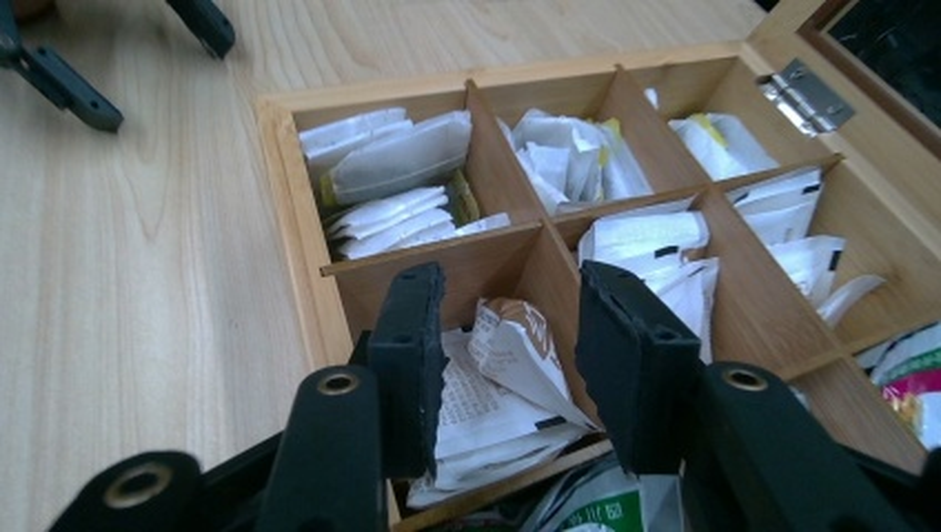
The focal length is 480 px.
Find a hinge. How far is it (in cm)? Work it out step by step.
Location: (797, 94)
Opposite edges: (781, 74), (836, 129)
Span in pixels = √((836 - 781)² + (129 - 74)²) = 78 px
Physical span ≈ 3.6 cm
Depth = focal length · physical span / span in pixels = 480 · 3.6 / 78 = 22.2 cm
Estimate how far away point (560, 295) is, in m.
0.156
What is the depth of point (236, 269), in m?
0.215
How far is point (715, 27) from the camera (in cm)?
38.6
